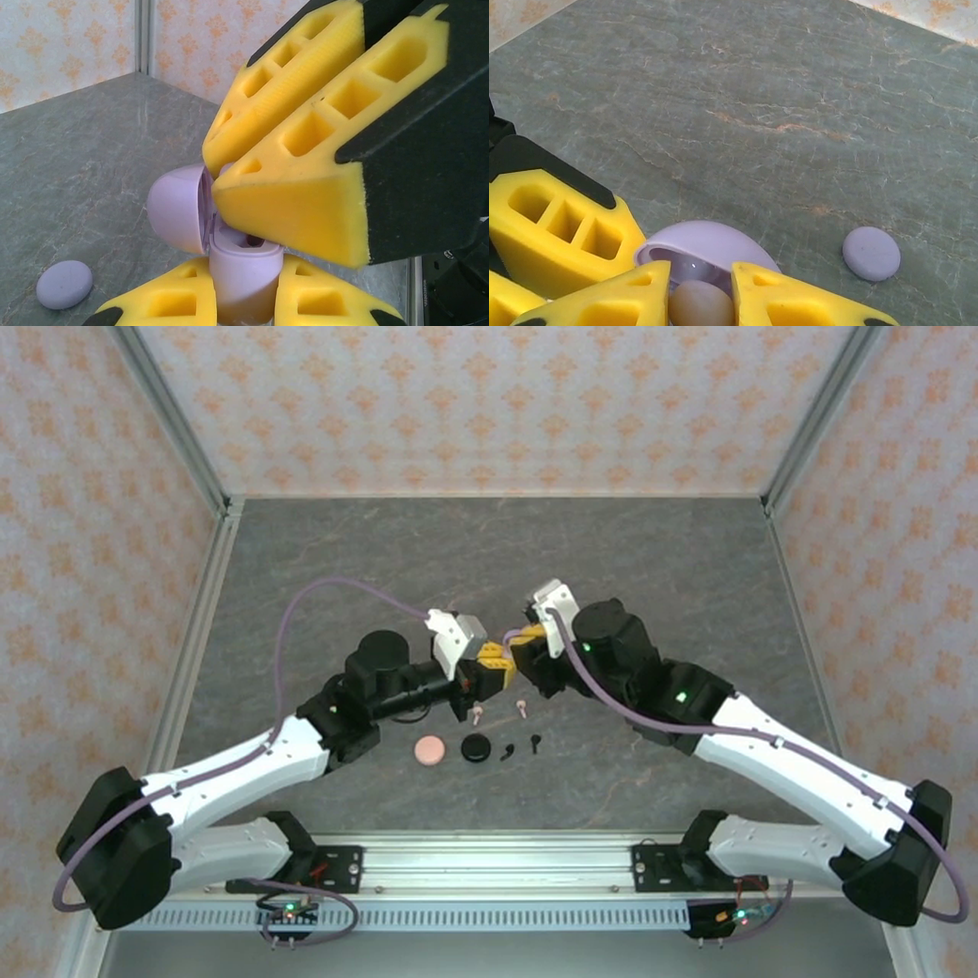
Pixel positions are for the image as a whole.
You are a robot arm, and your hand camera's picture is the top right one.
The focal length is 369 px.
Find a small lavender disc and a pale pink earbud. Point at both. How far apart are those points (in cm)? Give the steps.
Small lavender disc: pixel (872, 251), depth ≈ 33.1 cm
Pale pink earbud: pixel (702, 319), depth ≈ 8.4 cm
Offset in the image plane ≈ 16.5 cm
Depth offset = 33.1 − 8.4 = 24.7 cm
Distance = √(offset in the image plane² + depth offset²) = √(16.5² + 24.7²) = 29.7 cm
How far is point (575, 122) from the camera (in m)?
0.483
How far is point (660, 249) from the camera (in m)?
0.098
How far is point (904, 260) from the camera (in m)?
0.343
